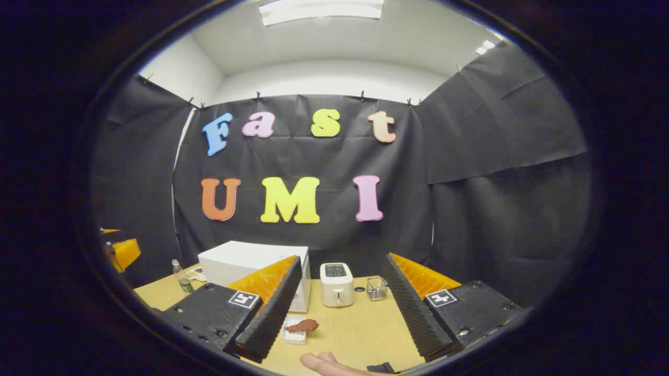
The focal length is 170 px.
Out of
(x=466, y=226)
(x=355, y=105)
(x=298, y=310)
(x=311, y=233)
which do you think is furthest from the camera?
(x=355, y=105)

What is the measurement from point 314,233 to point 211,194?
2.510 ft

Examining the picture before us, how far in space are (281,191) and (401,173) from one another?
0.777 metres

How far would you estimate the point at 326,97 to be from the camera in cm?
110.7

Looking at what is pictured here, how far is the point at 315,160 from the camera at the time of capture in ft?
3.387

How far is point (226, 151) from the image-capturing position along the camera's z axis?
0.953 meters

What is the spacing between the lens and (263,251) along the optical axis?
2.109 ft

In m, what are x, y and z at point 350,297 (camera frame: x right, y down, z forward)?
(0.056, 0.476, 0.535)

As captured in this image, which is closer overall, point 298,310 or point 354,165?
point 298,310

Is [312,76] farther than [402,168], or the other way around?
[312,76]

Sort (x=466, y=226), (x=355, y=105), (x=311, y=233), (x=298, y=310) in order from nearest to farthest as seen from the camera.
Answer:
(x=298, y=310) → (x=466, y=226) → (x=311, y=233) → (x=355, y=105)

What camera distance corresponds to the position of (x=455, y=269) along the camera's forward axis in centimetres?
66.2

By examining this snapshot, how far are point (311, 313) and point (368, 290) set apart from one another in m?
0.278

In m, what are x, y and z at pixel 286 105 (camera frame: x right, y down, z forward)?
(-0.373, -0.739, 1.065)

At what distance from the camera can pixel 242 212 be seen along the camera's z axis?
91.5 centimetres

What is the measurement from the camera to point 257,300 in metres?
0.063

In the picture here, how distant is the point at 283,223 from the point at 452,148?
3.729ft

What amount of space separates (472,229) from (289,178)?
1.096 m

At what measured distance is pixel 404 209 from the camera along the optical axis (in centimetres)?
99.2

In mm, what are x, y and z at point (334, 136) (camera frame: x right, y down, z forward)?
(-10, -418, 1062)

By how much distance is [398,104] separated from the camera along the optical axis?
112.4 cm

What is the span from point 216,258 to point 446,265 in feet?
3.803
